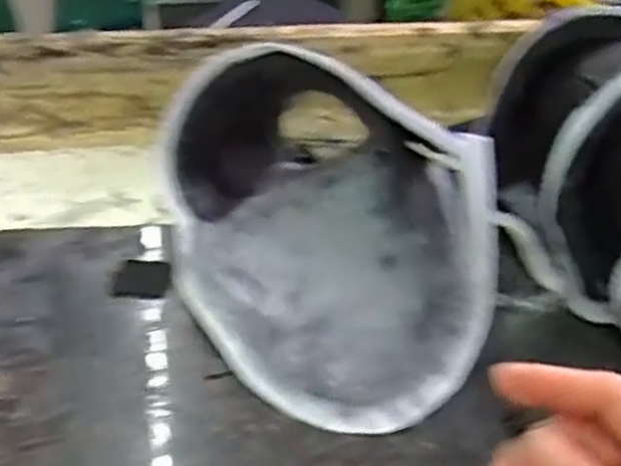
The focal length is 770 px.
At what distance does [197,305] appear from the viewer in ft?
1.530

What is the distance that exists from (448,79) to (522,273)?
200mm

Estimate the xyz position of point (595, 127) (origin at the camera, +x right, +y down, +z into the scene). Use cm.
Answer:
(15.9, -5.9, 42.8)

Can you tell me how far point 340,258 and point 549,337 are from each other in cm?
14.0

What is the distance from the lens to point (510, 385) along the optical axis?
0.314 metres

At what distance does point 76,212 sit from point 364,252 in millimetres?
222

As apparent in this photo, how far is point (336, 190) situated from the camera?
0.502 meters

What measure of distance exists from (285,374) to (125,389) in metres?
0.089

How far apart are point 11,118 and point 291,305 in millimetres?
291

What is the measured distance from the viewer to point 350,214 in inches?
19.08

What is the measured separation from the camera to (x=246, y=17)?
3.983ft

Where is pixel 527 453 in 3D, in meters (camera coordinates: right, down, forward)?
(0.083, 0.084, 0.293)

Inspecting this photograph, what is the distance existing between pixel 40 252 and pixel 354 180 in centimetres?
20.6

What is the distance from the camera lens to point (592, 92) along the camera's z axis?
1.424ft

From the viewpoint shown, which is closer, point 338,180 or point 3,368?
point 3,368

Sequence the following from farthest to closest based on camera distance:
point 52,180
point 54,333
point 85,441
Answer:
1. point 52,180
2. point 54,333
3. point 85,441

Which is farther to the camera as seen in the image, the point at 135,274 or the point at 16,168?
the point at 16,168

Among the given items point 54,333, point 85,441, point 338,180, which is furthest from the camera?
point 338,180

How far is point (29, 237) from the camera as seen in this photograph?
519mm

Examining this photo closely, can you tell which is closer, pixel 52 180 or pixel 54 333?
pixel 54 333

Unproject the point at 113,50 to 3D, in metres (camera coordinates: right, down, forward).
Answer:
(-0.146, -0.135, 0.577)

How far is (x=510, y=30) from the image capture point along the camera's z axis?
23.87 inches

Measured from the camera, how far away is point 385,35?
1.968ft
